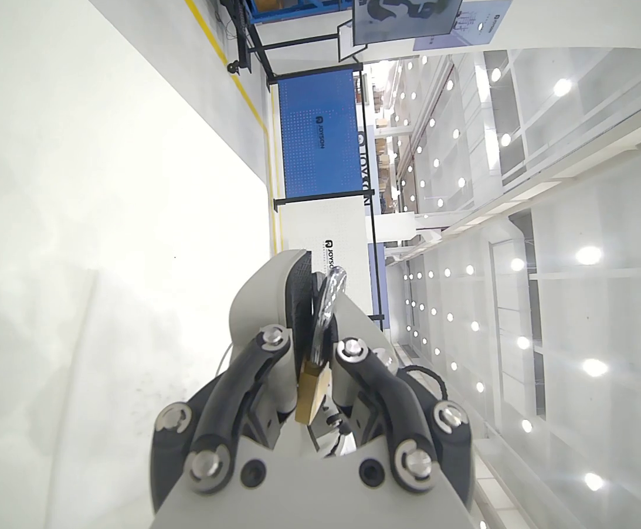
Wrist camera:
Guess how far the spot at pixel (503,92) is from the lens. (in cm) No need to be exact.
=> Roughly 457 cm.
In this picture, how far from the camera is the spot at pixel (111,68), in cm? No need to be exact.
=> Roughly 25 cm.
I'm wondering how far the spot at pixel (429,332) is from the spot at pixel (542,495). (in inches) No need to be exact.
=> Roughly 142 in.
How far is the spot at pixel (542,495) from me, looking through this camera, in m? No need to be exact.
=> Roughly 3.73 m.
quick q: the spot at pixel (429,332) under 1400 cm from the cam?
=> Yes.
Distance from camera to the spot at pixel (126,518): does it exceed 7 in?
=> Yes.
